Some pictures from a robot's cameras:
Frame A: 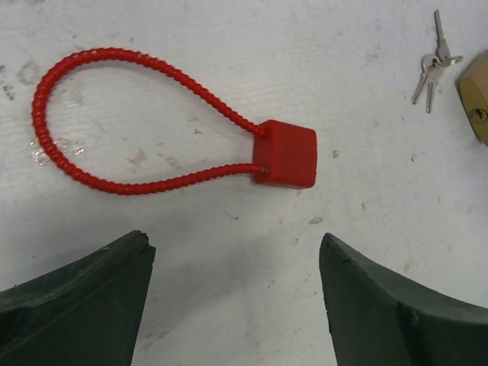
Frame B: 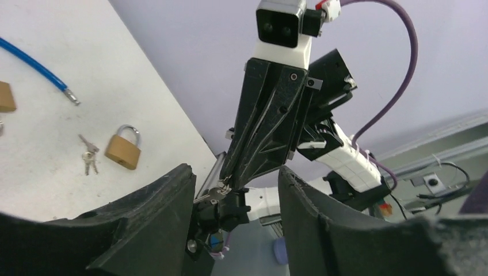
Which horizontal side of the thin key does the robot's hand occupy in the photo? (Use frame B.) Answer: Right
